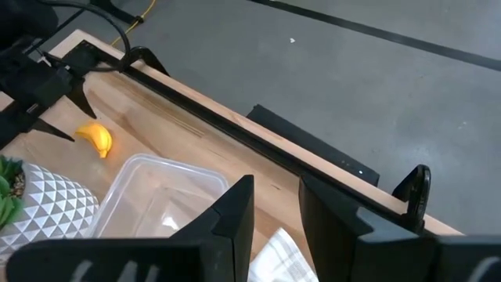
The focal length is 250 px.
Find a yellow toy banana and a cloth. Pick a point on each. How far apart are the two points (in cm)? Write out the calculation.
Yellow toy banana: at (92, 131), depth ≈ 46.3 cm
Cloth: at (279, 265), depth ≈ 30.6 cm
Difference in the image plane ≈ 36.8 cm
Depth difference = 46.3 − 30.6 = 15.7 cm
Straight-line distance = √(difference in the image plane² + depth difference²) = √(36.8² + 15.7²) = 40.0 cm
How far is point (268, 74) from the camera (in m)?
1.646
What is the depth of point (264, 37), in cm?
182.1
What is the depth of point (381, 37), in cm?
162.6
